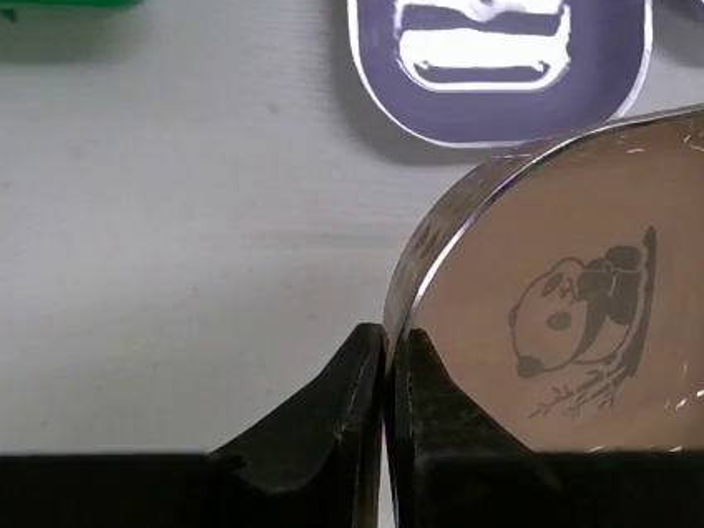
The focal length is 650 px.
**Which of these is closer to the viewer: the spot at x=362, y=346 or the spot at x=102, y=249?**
the spot at x=362, y=346

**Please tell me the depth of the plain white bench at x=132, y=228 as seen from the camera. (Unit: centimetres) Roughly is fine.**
31 centimetres

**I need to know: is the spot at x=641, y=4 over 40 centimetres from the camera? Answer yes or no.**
no

